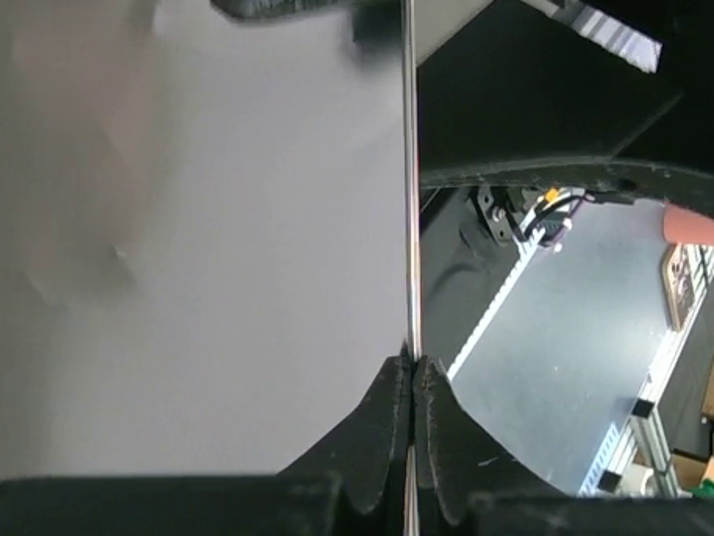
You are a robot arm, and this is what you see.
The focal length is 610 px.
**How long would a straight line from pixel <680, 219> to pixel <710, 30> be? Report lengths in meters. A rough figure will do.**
My estimate is 0.78 m.

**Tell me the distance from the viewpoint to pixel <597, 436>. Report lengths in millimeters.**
The camera is 781 mm from pixel <597, 436>.

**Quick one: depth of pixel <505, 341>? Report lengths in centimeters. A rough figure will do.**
Its depth is about 60 cm.

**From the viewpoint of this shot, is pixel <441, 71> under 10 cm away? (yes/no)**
No.

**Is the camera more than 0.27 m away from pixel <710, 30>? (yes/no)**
No.

